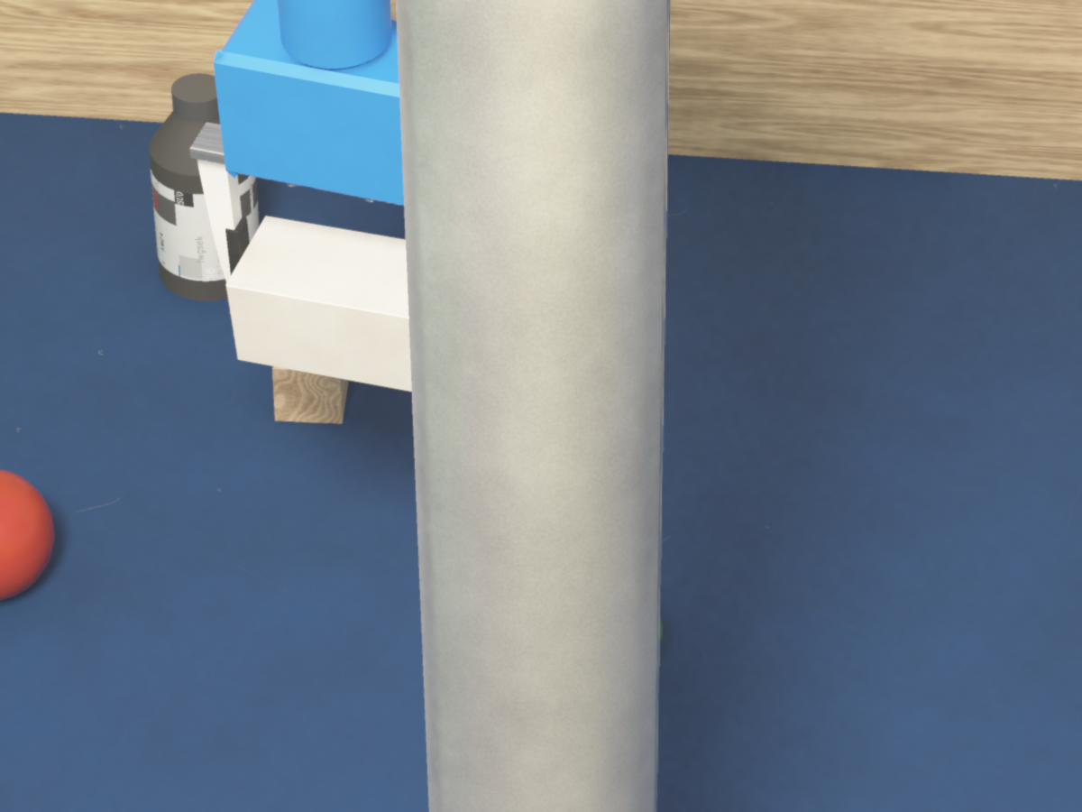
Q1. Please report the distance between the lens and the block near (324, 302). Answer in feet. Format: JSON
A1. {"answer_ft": 3.7}

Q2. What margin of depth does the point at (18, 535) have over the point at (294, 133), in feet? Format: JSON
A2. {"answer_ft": 0.9}

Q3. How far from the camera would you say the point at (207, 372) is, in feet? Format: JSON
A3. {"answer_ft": 5.0}

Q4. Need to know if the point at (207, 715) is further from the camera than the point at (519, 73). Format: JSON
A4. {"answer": true}

